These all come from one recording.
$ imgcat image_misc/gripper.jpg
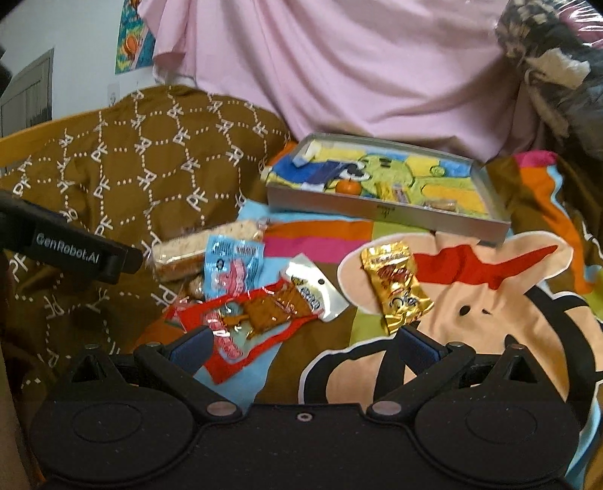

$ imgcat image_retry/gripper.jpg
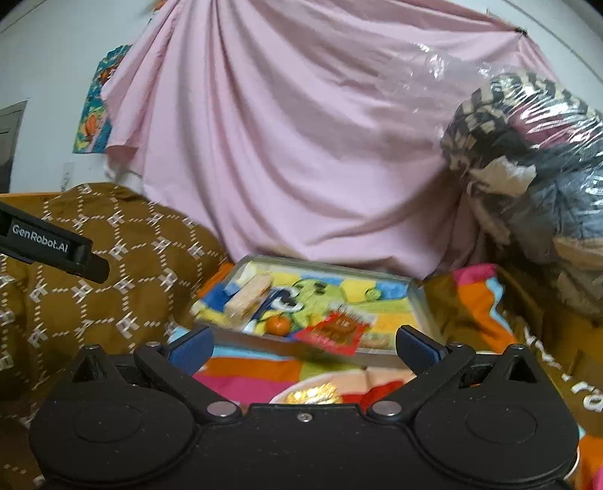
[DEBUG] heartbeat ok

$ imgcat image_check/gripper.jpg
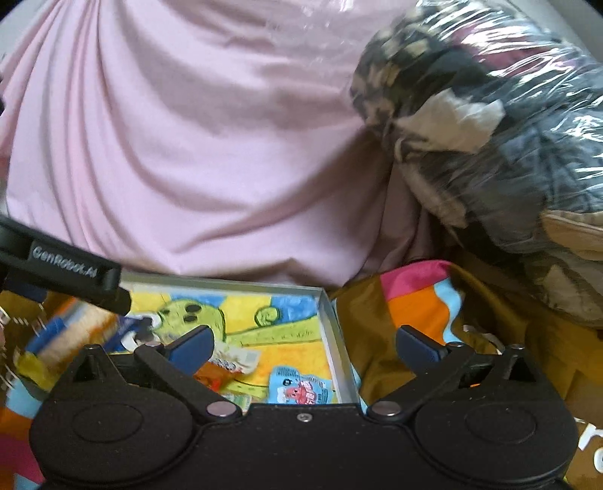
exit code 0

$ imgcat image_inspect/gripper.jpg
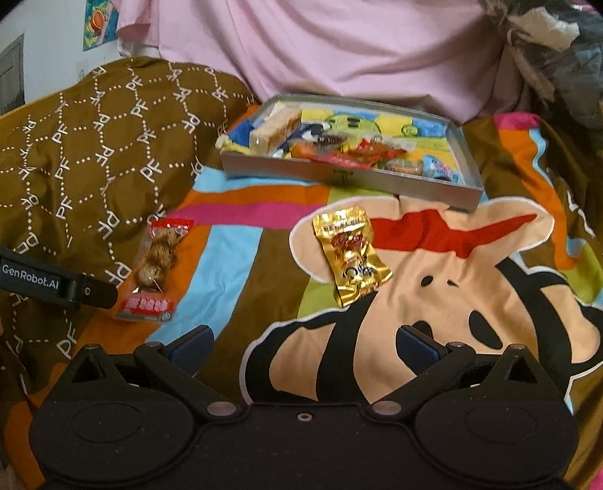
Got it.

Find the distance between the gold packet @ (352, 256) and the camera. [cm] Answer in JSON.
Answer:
{"estimate_cm": 28.4}
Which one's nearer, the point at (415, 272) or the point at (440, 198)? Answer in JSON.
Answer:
{"estimate": "point at (415, 272)"}
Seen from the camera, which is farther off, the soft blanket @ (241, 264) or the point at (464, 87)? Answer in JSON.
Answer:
{"estimate": "point at (464, 87)"}
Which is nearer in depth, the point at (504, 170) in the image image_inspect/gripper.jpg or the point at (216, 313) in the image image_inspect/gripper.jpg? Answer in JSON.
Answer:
{"estimate": "point at (216, 313) in the image image_inspect/gripper.jpg"}
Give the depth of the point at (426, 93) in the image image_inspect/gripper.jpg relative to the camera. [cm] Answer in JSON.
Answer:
{"estimate_cm": 43.4}
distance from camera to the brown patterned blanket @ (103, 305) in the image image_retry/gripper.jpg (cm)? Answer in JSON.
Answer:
{"estimate_cm": 31.3}
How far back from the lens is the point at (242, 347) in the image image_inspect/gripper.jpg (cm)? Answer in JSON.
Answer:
{"estimate_cm": 22.7}
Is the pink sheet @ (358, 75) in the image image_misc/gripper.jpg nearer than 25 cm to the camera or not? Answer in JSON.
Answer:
{"estimate": false}
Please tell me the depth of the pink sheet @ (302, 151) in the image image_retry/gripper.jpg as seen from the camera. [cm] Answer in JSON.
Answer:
{"estimate_cm": 57.7}
